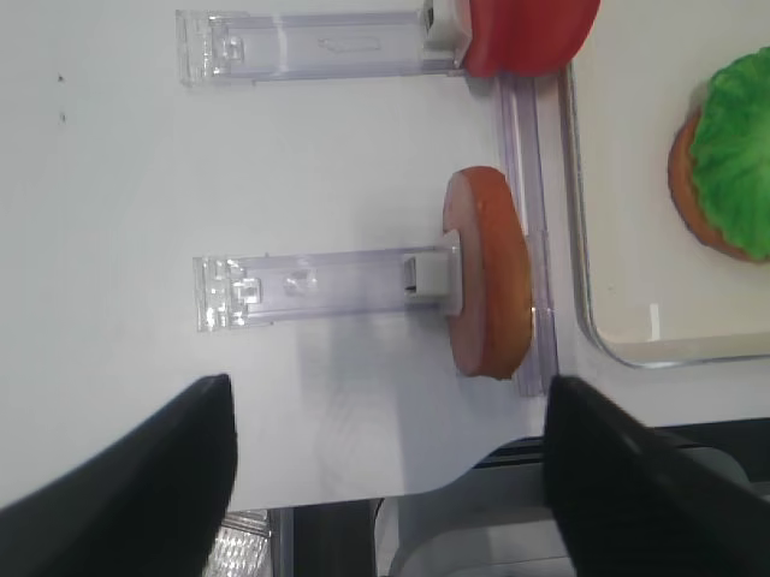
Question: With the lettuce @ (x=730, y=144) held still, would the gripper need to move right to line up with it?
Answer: yes

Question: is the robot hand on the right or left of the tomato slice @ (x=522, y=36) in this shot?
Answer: left

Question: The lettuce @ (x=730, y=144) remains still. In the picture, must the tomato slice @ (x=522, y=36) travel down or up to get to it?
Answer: down

